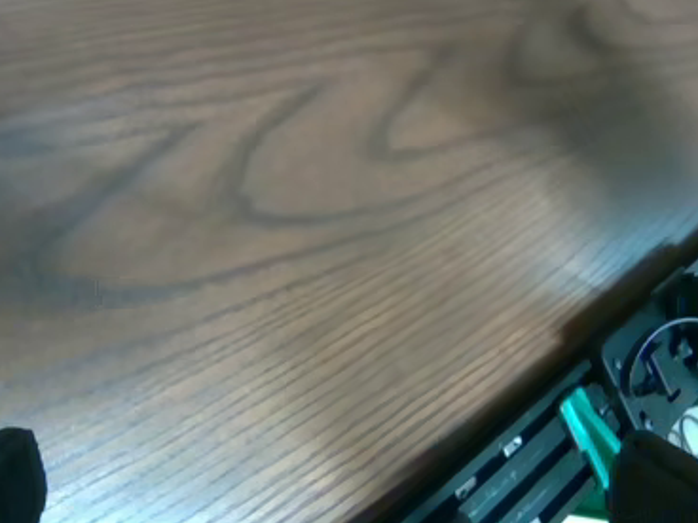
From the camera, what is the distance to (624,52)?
500mm

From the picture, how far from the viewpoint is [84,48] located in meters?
0.268

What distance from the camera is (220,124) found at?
0.970 feet

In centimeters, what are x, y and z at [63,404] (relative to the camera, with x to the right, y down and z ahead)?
(-11.1, 5.5, 23.4)

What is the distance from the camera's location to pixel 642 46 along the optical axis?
20.32 inches

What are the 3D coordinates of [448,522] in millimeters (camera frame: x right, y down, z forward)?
(46, 121, 290)

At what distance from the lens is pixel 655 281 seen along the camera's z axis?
0.453 meters

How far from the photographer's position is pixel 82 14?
0.270 m

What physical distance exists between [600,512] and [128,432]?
0.259 m

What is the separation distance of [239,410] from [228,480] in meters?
0.029

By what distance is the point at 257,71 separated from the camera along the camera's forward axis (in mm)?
313

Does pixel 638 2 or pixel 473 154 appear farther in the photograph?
pixel 638 2

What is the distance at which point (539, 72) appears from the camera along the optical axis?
0.435m

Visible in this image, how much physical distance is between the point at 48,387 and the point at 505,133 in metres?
0.305

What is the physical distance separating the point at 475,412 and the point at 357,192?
0.135m

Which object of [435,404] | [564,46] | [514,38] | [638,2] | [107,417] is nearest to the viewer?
[107,417]

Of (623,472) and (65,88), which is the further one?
(65,88)

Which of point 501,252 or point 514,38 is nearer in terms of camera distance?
point 501,252

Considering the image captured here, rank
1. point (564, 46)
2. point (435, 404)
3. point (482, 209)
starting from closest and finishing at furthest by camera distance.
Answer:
1. point (435, 404)
2. point (482, 209)
3. point (564, 46)

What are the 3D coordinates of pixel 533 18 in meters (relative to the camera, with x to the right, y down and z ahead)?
(0.133, -0.177, 0.446)

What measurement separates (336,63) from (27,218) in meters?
0.183

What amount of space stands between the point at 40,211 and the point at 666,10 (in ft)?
1.811

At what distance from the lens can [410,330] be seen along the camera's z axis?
329 mm
